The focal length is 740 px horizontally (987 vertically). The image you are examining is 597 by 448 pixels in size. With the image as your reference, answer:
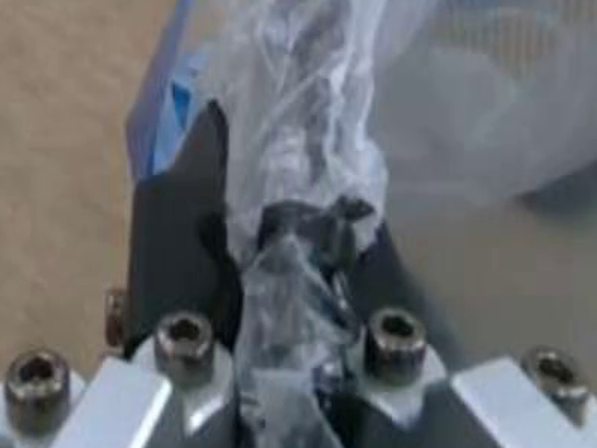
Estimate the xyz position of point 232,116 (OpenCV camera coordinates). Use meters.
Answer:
(-0.011, -0.014, 0.123)

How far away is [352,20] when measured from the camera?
0.12 meters

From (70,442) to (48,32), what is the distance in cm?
47.7

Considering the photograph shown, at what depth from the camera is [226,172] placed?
11.9 centimetres

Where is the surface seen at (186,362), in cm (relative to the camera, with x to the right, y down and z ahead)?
(-1.5, 1.4, 9.6)

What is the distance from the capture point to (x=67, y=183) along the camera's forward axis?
0.47 meters

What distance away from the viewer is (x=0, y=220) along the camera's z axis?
1.467ft

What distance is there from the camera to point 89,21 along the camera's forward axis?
0.53 meters

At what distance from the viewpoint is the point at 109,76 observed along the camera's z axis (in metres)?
0.52

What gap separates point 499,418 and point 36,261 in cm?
40.6

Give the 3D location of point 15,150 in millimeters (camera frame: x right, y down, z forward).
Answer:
(-189, -37, 468)

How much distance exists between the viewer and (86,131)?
0.49 m

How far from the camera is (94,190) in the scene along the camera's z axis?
480 mm

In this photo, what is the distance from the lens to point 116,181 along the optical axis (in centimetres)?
48.7
